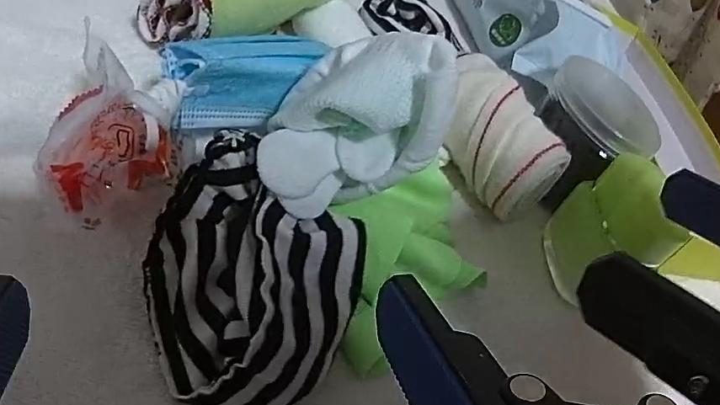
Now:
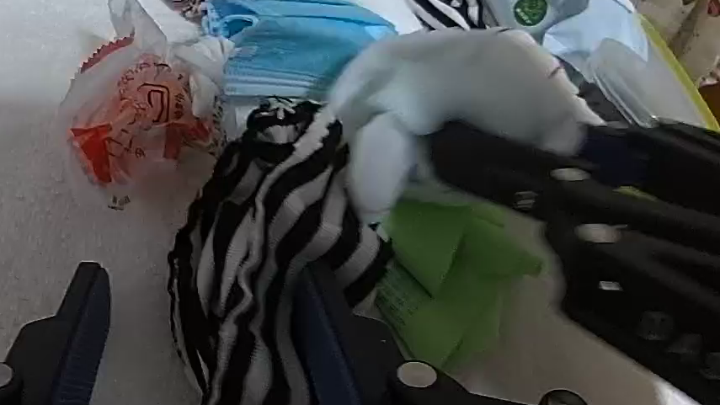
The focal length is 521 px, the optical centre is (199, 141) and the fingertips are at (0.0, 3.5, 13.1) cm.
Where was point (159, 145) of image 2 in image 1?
[124, 177]
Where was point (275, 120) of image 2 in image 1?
[229, 148]
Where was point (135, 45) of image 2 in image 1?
[108, 89]
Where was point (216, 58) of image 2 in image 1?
[166, 102]
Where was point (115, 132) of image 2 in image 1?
[87, 168]
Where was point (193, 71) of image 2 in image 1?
[146, 115]
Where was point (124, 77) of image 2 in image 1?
[96, 119]
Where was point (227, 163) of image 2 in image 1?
[186, 184]
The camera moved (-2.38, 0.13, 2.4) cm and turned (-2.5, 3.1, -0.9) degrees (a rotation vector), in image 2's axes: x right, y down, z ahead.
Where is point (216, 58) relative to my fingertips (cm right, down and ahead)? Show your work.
Match in image 1: (166, 102)
Lens distortion: small
With the camera's turn undone = (166, 102) rotated by (2.5, -3.1, 0.9) degrees = (138, 78)
Disparity in x = 138 − 216 = -78 px
Pixels from centre = 138 − 199 = -61 px
Depth = (focal length × move right − pixels from centre × move ahead) / disparity = (521 × (-2.38) − (-61) × 2.4) / (-78) = (-1239.98 − (-146.4)) / (-78) = -1093.58 / (-78) = 14.0 cm
Right of the camera = (x − centre x) × depth / focal length = (216 − 199) × 14.0 / 521 = 0.5 cm
Down from the camera = (y − centre y) × depth / focal length = (58 − 141) × 14.0 / 521 = -2.2 cm
Offset = (right, down, depth) − fingertips = (0.5, -2.2, 14.0) − (0.0, 3.5, 13.1) = (0.5, -5.7, 0.9) cm
Between the fingers? no
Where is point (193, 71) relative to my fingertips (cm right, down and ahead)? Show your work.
Match in image 1: (146, 115)
Lens distortion: small
With the camera's turn undone = (146, 115) rotated by (2.5, -3.1, 0.9) degrees = (118, 91)
Disparity in x = 118 − 193 = -75 px
Pixels from centre = 118 − 199 = -81 px
Depth = (focal length × move right − pixels from centre × move ahead) / disparity = (521 × (-2.38) − (-81) × 2.4) / (-75) = (-1239.98 − (-194.4)) / (-75) = -1045.58 / (-75) = 13.9 cm
Right of the camera = (x − centre x) × depth / focal length = (193 − 199) × 13.9 / 521 = -0.2 cm
Down from the camera = (y − centre y) × depth / focal length = (71 − 141) × 13.9 / 521 = -1.9 cm
Offset = (right, down, depth) − fingertips = (-0.2, -1.9, 13.9) − (0.0, 3.5, 13.1) = (-0.2, -5.4, 0.8) cm
Between the fingers? no
